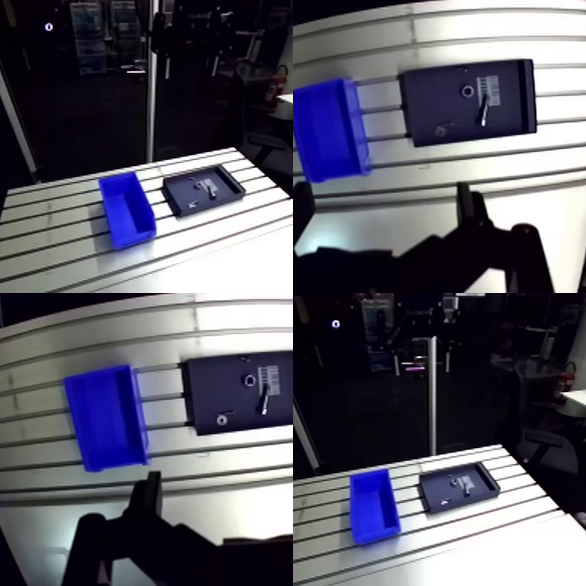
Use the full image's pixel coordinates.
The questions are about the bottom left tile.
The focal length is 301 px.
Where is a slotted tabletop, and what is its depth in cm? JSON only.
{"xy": [48, 362], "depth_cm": 47.3}
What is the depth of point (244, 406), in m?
0.499
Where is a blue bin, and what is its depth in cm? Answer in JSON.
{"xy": [104, 422], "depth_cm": 50.6}
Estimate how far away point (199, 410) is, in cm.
49.4
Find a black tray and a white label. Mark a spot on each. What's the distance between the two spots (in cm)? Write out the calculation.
Black tray: at (204, 386), depth ≈ 48.6 cm
White label: at (270, 373), depth ≈ 48.2 cm
Difference in the image plane ≈ 11.6 cm
Depth difference = 48.6 - 48.2 = 0.4 cm
Total distance = √(difference in the image plane² + depth difference²) = √(11.6² + 0.4²) = 11.6 cm
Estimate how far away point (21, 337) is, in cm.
45.8
